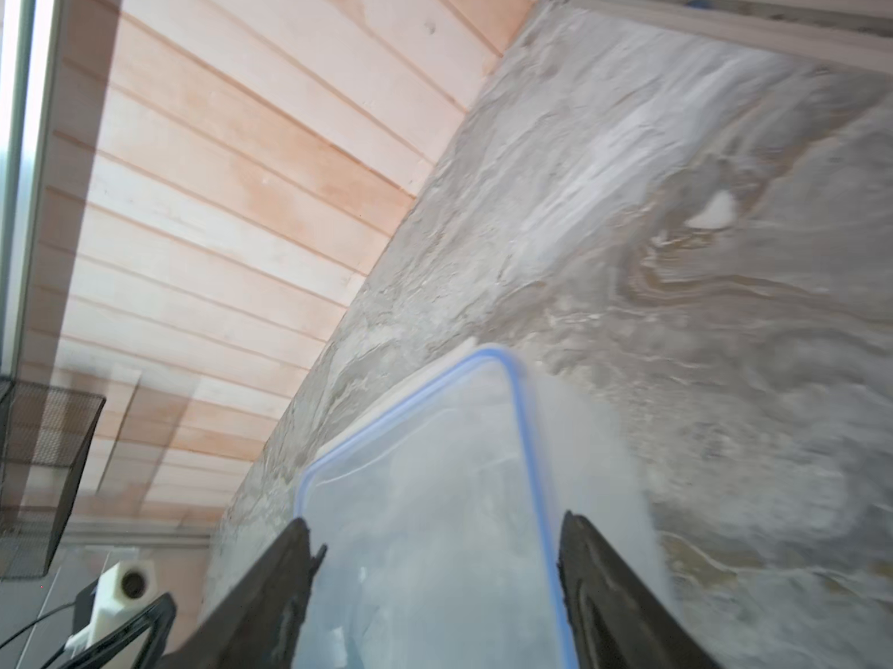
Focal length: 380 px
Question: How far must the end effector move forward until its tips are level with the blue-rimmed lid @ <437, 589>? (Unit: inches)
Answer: 4.3 inches or so.

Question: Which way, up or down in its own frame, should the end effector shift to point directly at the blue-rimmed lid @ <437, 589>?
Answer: Shift down.

